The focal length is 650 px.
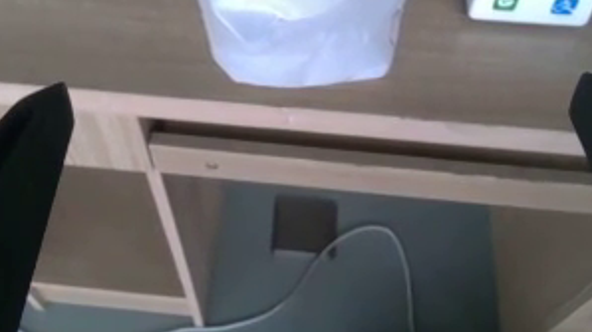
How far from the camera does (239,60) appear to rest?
1.415 ft

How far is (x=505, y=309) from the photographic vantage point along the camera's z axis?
1102 mm

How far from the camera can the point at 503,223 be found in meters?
1.149

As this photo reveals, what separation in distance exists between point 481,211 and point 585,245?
397 mm

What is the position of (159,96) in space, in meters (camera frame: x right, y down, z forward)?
(-0.100, -0.051, 0.476)

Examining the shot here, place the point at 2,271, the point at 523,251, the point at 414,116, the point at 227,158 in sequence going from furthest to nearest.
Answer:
the point at 523,251
the point at 227,158
the point at 414,116
the point at 2,271

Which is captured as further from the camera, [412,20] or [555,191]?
[555,191]

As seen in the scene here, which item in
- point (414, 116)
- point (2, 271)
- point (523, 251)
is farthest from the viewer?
point (523, 251)

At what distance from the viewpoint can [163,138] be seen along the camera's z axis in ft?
1.876

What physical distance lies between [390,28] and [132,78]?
0.642ft

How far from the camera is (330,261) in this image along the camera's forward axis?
1.174 meters

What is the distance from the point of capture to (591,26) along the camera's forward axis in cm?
53.8

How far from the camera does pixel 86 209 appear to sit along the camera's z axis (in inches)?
42.60

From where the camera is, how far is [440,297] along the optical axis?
3.791ft

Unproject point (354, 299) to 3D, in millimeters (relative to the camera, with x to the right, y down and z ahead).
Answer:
(100, 228, 1144)

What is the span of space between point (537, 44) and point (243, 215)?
76.3 cm

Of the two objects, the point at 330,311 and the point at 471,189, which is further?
the point at 330,311

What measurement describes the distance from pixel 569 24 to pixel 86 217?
810 mm

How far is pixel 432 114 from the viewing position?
483 millimetres

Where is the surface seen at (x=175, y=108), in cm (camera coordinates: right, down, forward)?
(-9.0, -4.3, 48.6)

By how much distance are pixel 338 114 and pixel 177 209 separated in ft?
1.092

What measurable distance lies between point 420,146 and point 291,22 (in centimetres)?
20.9

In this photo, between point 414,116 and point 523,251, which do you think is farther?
point 523,251
